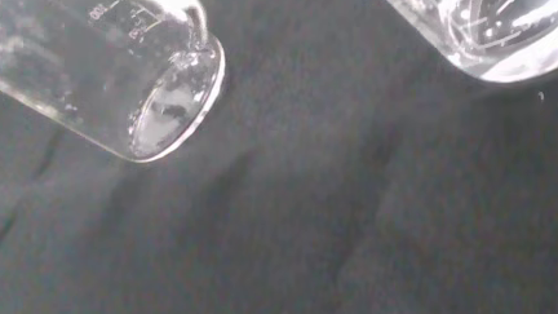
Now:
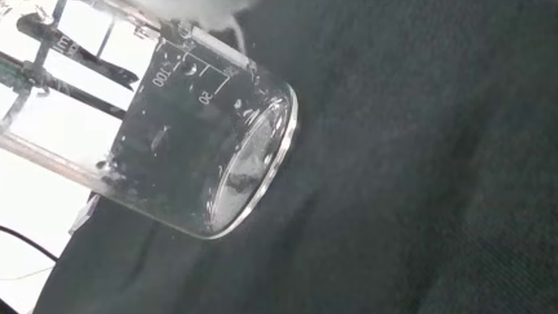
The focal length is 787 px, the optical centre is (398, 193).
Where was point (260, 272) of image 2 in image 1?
[194, 205]
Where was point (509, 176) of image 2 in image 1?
[412, 189]
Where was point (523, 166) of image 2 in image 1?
[423, 185]
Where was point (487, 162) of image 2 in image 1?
[397, 173]
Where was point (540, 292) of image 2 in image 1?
[427, 274]
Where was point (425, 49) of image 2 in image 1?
[350, 60]
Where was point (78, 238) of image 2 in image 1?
out of view
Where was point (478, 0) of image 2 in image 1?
[397, 36]
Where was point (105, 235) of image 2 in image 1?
out of view
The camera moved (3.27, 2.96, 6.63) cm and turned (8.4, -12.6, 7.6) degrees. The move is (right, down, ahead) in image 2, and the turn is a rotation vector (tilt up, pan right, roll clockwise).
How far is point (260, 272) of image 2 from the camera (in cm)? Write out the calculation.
In image 1: (194, 205)
Lens distortion: small
Without the rotation = (194, 205) rotated by (-8.4, 12.6, -7.6) degrees = (381, 335)
Shift in x = 381 - 260 = 121 px
Pixels from centre = 381 - 398 = -17 px
Depth = (focal length * move right - pixels from centre * move ahead) / shift = (787 * 3.27 - (-17) * 6.63) / 121 = (2573.49 - (-112.71)) / 121 = 2686.2 / 121 = 22.2 cm
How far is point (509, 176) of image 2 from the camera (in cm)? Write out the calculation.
In image 1: (412, 189)
Lens distortion: small
Without the rotation = (412, 189) rotated by (-8.4, 12.6, -7.6) degrees = (597, 293)
Shift in y = 293 - 176 = 117 px
Pixels from centre = 293 - 193 = 100 px
Depth = (focal length * move down - pixels from centre * move ahead) / shift = (787 * 2.96 - 100 * 6.63) / 117 = (2329.52 - 663) / 117 = 1666.52 / 117 = 14.2 cm
